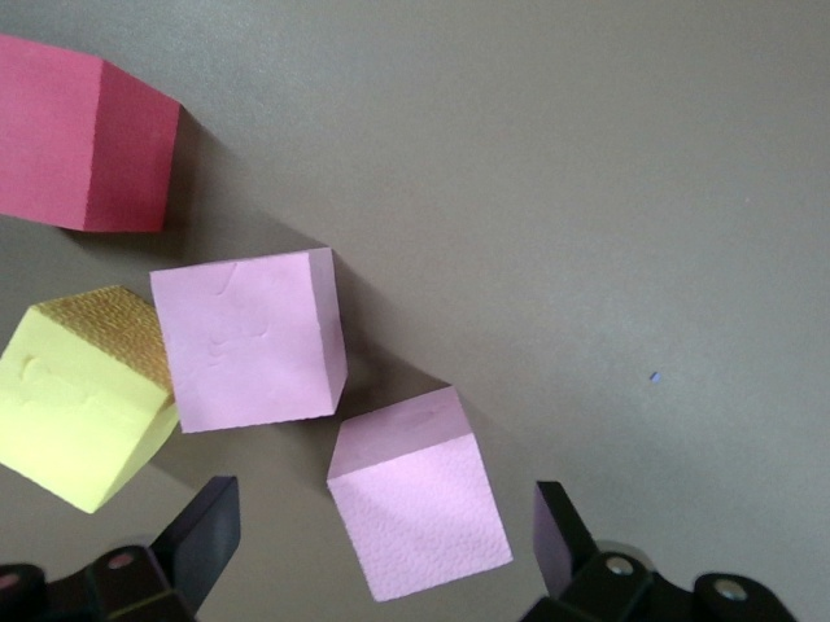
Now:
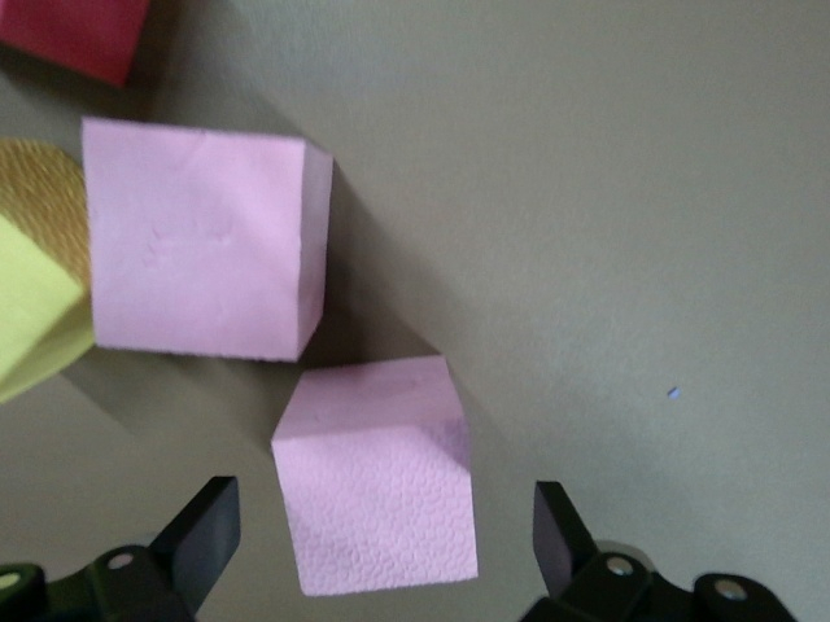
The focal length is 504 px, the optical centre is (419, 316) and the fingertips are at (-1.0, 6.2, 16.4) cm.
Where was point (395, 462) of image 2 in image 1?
[425, 479]
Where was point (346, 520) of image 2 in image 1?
[397, 533]
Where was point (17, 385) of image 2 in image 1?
[128, 474]
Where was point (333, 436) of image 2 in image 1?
[373, 467]
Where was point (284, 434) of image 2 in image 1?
[335, 474]
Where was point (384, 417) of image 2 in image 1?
[411, 445]
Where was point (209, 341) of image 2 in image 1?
[265, 413]
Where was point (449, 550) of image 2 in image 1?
[484, 542]
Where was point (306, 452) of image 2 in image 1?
[355, 484]
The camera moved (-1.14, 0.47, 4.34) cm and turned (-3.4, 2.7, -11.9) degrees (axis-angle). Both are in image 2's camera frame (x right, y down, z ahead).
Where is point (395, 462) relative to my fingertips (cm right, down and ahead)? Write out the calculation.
Same point in image 1: (425, 479)
Lens distortion: small
With the camera's turn undone = (425, 479) rotated by (3.4, -2.7, 11.9) degrees = (371, 442)
Shift in x = 371 - 395 = -24 px
Pixels from centre = 371 - 419 = -48 px
Depth = (focal length * move right - pixels from centre * move ahead) / shift = (504 * (-1.14) - (-48) * 4.34) / (-24) = (-574.56 - (-208.32)) / (-24) = -366.24 / (-24) = 15.3 cm
Right of the camera = (x - centre x) * depth / focal length = (395 - 419) * 15.3 / 504 = -0.7 cm
Down from the camera = (y - centre y) * depth / focal length = (462 - 316) * 15.3 / 504 = 4.4 cm
From the fingertips = (right, down, depth) - fingertips = (-0.7, 4.4, 15.3) - (-1.0, 6.2, 16.4) = (0.3, -1.8, -1.1) cm
Between the fingers? no
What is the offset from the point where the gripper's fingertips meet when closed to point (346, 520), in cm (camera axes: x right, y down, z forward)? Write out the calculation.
Same point in image 1: (397, 533)
Lens distortion: small
With the camera's turn undone = (397, 533) rotated by (3.4, -2.7, 11.9) degrees = (334, 488)
Shift in y = 488 - 520 = -32 px
Pixels from centre = 488 - 316 = 172 px
Depth = (focal length * move down - pixels from centre * move ahead) / shift = (504 * 0.47 - 172 * 4.34) / (-32) = (236.88 - 746.48) / (-32) = -509.6 / (-32) = 15.9 cm
Right of the camera = (x - centre x) * depth / focal length = (346 - 419) * 15.9 / 504 = -2.3 cm
Down from the camera = (y - centre y) * depth / focal length = (520 - 316) * 15.9 / 504 = 6.4 cm
From the fingertips = (right, down, depth) - fingertips = (-2.3, 6.4, 15.9) - (-1.0, 6.2, 16.4) = (-1.3, 0.2, -0.5) cm
Between the fingers? yes
